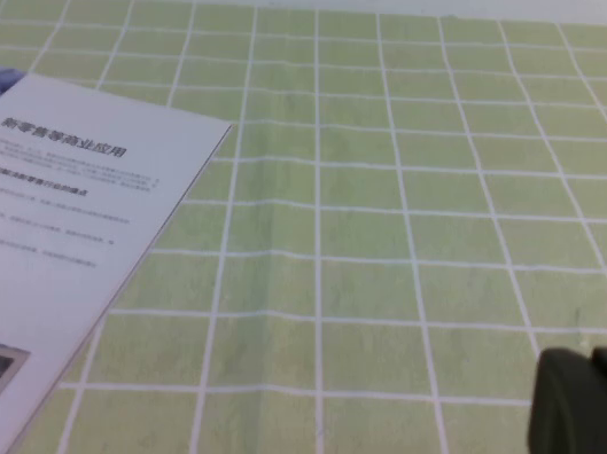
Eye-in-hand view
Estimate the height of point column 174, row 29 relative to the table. 0 centimeters
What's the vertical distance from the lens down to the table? 24 centimeters
